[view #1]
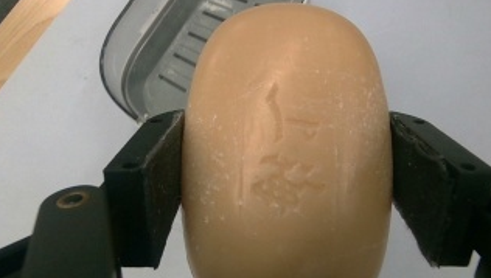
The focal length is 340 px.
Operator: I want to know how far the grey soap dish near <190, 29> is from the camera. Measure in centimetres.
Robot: 21.1cm.
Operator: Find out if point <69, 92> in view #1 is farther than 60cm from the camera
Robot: No.
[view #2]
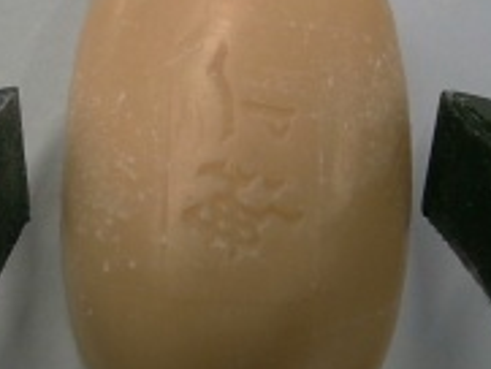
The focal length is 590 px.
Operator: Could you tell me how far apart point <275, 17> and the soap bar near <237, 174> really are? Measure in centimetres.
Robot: 2.6cm.
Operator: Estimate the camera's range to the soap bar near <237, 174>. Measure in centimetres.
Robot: 8.8cm.
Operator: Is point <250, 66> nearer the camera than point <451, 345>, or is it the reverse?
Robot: Point <250, 66>.
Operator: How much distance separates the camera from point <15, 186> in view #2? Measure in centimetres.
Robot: 9.4cm.
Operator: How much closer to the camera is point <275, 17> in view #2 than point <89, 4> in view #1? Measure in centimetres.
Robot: 17.4cm.
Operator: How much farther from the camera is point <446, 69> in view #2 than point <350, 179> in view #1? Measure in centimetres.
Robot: 4.2cm.
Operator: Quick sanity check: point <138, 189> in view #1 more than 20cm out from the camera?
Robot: No.
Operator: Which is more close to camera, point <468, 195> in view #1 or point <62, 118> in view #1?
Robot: Point <468, 195> in view #1.
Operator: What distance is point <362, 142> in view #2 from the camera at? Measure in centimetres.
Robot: 9.3cm.
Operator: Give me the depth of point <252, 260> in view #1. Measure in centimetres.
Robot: 8.0cm.
